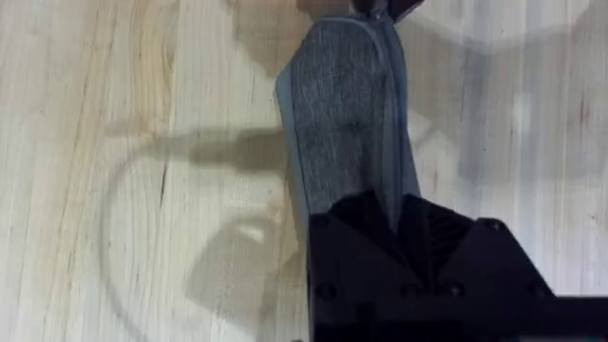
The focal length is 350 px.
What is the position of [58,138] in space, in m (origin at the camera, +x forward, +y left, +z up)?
(0.253, 0.178, 0.027)

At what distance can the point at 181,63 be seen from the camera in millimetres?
263

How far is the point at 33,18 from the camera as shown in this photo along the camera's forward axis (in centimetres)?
25.6

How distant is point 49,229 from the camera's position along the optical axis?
0.819ft

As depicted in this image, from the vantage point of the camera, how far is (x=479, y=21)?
285 mm

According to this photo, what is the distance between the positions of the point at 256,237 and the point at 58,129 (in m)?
0.165

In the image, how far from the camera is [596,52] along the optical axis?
11.53 inches

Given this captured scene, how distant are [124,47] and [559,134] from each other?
0.353 meters

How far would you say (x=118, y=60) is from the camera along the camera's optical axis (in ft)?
0.850

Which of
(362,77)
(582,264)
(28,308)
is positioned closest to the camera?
(362,77)

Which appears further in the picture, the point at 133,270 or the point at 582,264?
the point at 582,264

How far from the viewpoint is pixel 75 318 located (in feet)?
0.814

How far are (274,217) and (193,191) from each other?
0.063 m

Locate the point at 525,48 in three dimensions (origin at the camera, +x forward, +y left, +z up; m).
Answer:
(0.288, -0.187, 0.105)

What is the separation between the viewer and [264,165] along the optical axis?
10.42 inches

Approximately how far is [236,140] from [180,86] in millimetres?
58

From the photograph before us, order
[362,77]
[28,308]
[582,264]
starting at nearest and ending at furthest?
[362,77]
[28,308]
[582,264]

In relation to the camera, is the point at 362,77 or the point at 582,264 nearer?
the point at 362,77

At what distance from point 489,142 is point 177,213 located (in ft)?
0.829

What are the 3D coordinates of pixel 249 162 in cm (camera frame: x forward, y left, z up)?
(26.4, 4.0, 0.9)

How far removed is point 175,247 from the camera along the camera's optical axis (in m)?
0.256

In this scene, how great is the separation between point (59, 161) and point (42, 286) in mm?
90

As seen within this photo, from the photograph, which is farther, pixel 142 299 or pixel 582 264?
pixel 582 264
